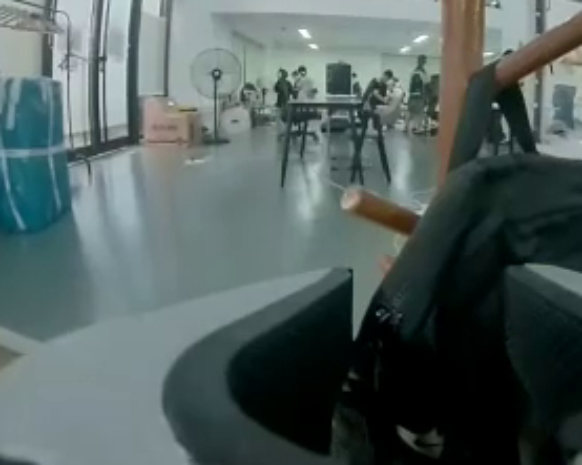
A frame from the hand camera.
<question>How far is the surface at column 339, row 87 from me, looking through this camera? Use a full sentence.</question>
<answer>The z-distance from the camera to the surface at column 339, row 87 is 4.247 m.</answer>
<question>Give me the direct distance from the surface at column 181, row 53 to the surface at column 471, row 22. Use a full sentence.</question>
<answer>The distance separating the surface at column 181, row 53 and the surface at column 471, row 22 is roughly 5.834 m.</answer>
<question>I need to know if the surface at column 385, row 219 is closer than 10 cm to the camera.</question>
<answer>No</answer>
